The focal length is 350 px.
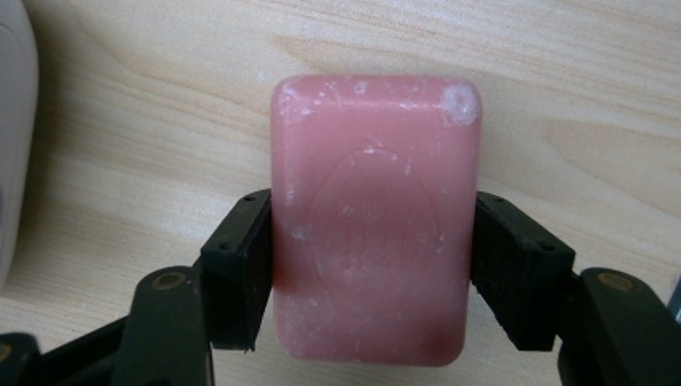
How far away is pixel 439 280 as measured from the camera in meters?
0.08

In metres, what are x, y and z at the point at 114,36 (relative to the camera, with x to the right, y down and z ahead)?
(-0.072, -0.050, 0.111)

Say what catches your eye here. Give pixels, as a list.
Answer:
- soap dish (12, 145)

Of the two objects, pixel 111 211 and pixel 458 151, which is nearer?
pixel 458 151

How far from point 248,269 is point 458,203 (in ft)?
0.15

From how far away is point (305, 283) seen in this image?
81 millimetres

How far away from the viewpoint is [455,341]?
8.3 cm

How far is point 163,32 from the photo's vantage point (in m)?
0.11

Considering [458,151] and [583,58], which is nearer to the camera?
[458,151]

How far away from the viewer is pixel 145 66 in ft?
0.37

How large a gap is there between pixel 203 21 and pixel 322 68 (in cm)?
4.0

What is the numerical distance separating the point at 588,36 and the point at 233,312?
0.410ft

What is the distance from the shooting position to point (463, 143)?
0.246 ft

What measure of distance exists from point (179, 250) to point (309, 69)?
7.6 centimetres

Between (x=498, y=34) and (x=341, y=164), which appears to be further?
(x=498, y=34)

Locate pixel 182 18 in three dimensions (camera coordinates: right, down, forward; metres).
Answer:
(-0.050, -0.055, 0.110)

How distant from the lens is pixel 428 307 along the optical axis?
0.08 metres

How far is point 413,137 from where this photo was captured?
75 mm
